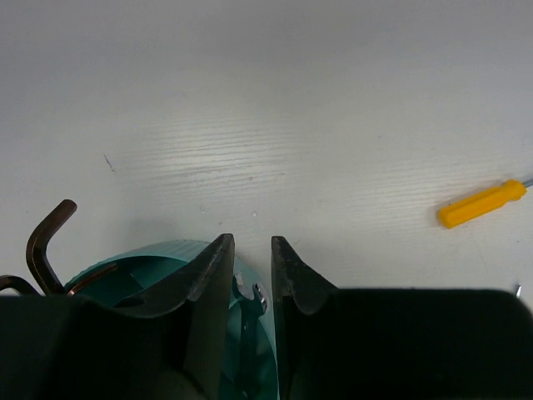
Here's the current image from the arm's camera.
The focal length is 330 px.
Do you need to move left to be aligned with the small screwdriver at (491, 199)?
no
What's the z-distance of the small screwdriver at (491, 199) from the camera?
24.8 cm
